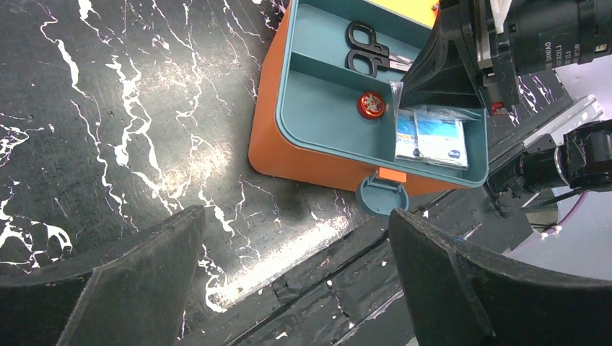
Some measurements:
Is the lid at 381,194 more than 1.6 centimeters in width? -> yep
Judging by the image, which way, down or up, should the lid at 381,194 go to reach the scissors at 372,52? -> up
To put the lid at 381,194 at the little round red tin at 370,102, which way in the frame must it move? Answer with up or down. -> up
